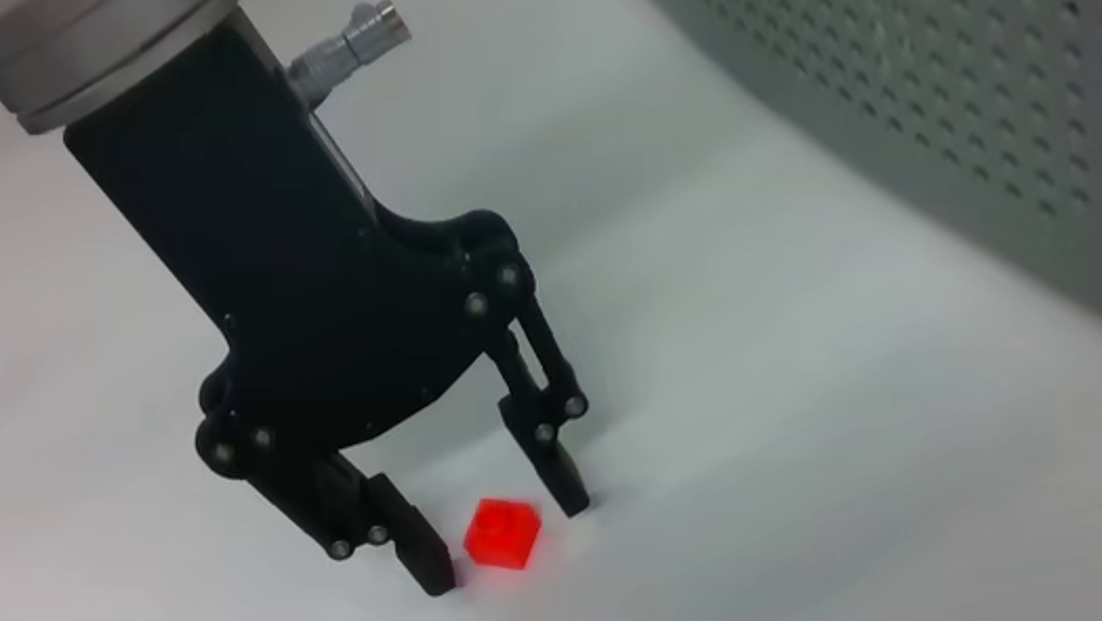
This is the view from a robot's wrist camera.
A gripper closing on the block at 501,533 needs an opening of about 0.019 m.
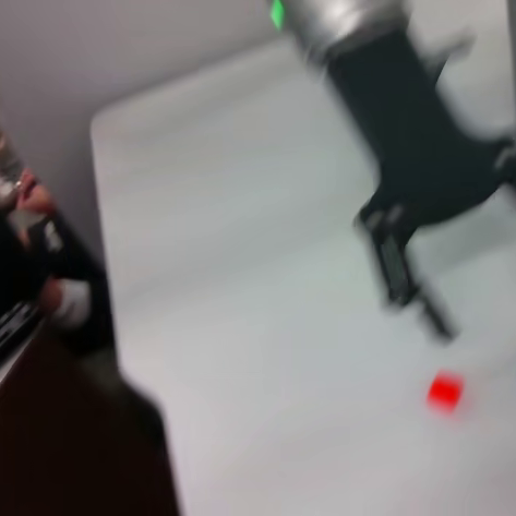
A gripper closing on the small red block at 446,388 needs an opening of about 0.019 m.
